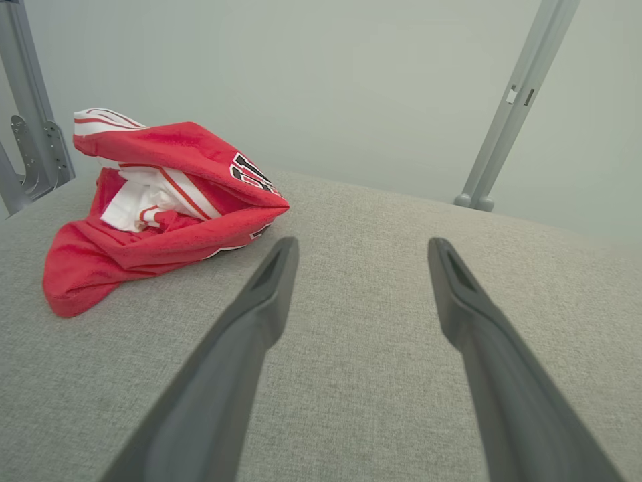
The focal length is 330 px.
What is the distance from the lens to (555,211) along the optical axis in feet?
2.38

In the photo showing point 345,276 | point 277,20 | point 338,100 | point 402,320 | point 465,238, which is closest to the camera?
point 402,320

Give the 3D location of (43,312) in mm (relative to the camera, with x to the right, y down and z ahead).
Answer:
(-180, 47, 224)

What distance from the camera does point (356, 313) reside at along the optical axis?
9.76 inches

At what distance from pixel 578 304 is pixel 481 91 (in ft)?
1.54

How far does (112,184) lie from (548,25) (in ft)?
2.31

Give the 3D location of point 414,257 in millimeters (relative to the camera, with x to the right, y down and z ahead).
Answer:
(91, 16, 308)

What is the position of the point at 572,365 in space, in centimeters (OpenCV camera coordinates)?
(19.1, 9.5, 22.8)

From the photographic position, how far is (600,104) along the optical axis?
1.892 ft

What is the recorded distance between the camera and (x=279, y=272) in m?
0.09

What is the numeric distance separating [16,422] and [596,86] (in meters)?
0.88

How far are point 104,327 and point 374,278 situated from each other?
0.642ft

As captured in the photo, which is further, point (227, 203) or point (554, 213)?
point (554, 213)

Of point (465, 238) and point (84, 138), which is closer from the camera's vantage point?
point (84, 138)

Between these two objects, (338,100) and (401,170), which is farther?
(401,170)

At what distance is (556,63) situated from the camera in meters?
0.55

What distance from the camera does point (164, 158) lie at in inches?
9.84

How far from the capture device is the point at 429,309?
25.8cm

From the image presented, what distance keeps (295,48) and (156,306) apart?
0.52 m

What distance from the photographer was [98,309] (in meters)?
0.23

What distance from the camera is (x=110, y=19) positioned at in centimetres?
56.7

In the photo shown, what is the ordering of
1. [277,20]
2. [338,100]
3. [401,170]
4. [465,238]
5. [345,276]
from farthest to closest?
[401,170], [338,100], [277,20], [465,238], [345,276]

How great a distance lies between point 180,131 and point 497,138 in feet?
2.03
